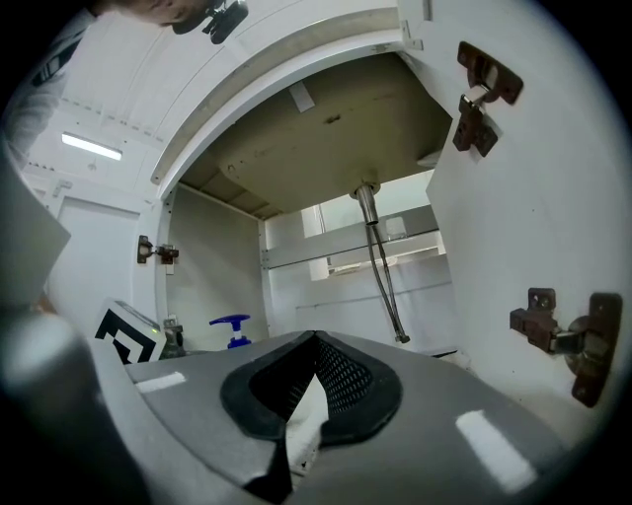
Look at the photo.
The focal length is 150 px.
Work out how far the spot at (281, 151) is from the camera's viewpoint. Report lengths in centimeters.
23.2

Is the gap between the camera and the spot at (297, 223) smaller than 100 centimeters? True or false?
true

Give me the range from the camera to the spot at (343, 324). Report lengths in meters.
0.510

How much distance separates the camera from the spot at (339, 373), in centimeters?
7.4

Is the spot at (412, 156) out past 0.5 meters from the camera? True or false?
false

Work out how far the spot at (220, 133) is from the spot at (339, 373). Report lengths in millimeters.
320

